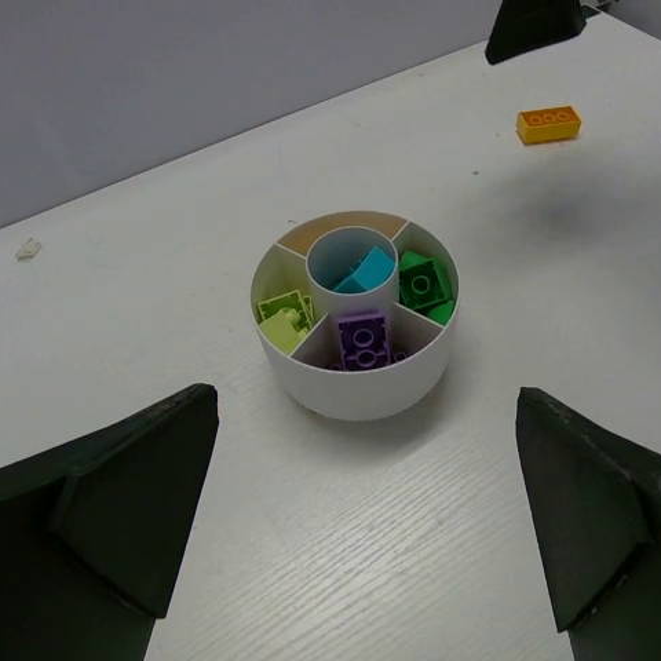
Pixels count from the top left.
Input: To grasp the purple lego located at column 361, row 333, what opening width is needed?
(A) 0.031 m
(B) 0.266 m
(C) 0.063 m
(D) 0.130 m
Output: A
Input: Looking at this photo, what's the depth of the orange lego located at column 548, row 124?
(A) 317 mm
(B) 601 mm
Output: B
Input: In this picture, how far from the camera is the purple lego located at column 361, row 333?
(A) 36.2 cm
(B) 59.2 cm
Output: A
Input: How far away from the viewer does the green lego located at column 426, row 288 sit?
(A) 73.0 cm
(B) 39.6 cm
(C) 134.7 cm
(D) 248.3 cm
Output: B
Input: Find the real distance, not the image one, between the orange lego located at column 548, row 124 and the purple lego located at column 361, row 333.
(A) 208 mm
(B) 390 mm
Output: B
